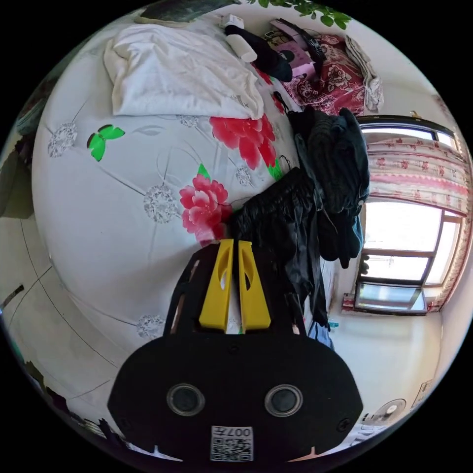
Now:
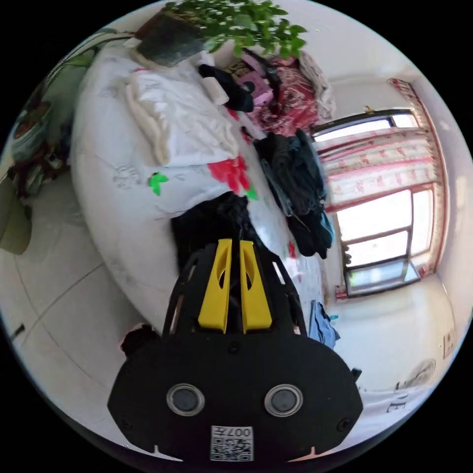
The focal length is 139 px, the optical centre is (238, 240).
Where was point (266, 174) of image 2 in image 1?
[299, 153]
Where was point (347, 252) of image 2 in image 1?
[365, 261]
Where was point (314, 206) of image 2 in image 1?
[349, 205]
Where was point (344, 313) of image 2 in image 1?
[346, 324]
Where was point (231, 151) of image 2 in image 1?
[252, 108]
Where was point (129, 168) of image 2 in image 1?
[70, 127]
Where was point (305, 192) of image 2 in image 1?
[343, 186]
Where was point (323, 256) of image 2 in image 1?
[345, 265]
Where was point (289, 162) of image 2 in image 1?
[331, 143]
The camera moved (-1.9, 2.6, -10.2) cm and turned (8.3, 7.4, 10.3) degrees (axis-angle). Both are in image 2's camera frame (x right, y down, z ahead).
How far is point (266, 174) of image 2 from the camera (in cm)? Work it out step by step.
In image 1: (299, 153)
Lens distortion: too large to triangulate
Estimated depth ≈ 52.2 cm
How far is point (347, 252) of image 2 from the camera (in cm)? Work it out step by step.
In image 1: (365, 261)
Lens distortion: too large to triangulate
Estimated depth ≈ 180.8 cm
